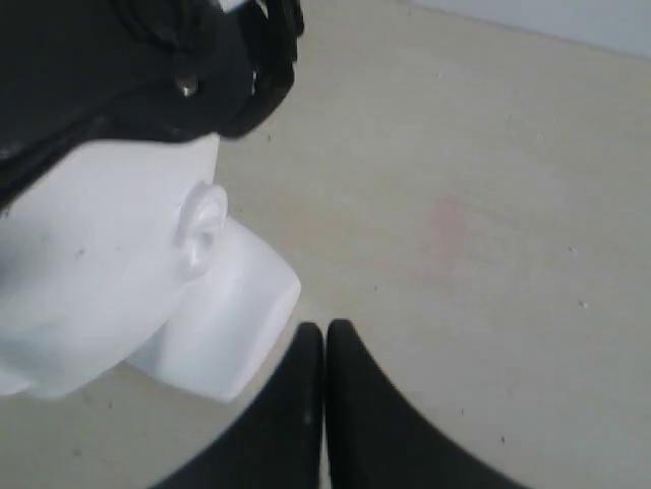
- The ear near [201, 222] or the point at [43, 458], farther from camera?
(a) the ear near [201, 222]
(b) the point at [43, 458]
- b
